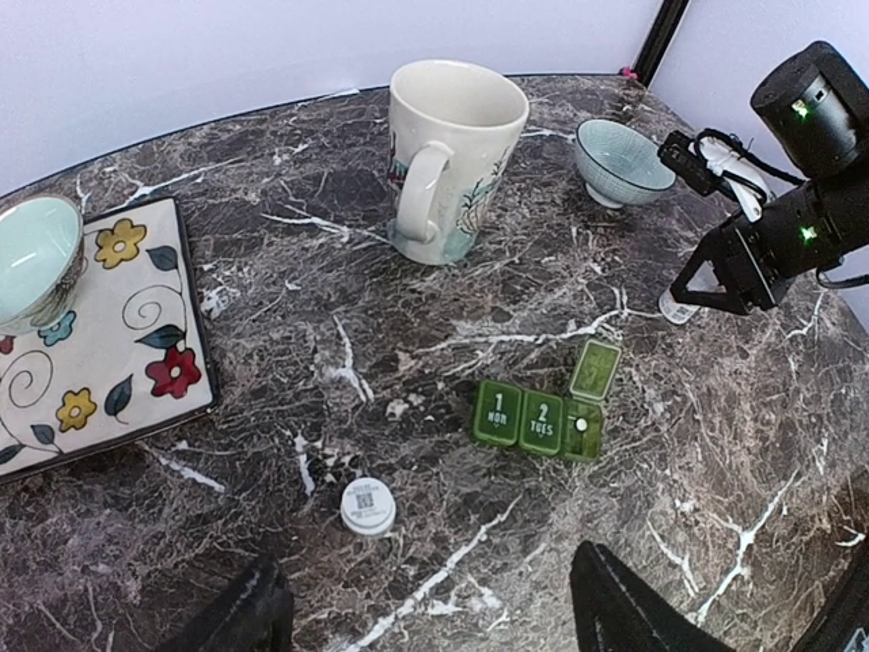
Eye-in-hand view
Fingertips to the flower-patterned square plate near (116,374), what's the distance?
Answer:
11.0in.
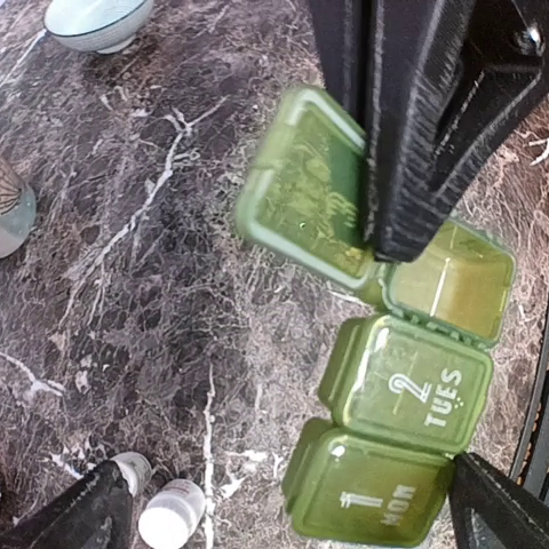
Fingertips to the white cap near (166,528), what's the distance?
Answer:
5.5in.
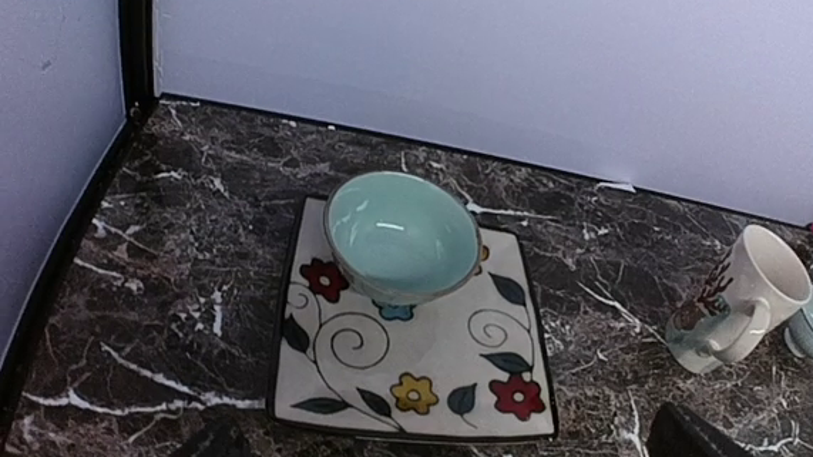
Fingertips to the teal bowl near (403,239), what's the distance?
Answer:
11.7in.
